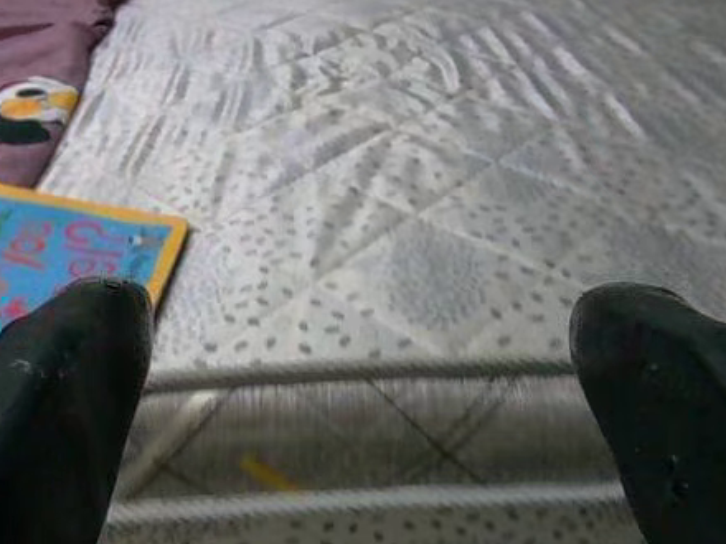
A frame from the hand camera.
What's the difference between how far the spot at pixel (680, 58) is and how far the spot at pixel (637, 249) is from the camera? Report lengths in mm.
265
Which of these is closer to the viewer: the spot at pixel (4, 83) or the spot at pixel (12, 251)?
spot at pixel (12, 251)
Roughly how far is the spot at pixel (12, 251) from the spot at pixel (99, 264) in the actual scene? Report lengths in mm.
53
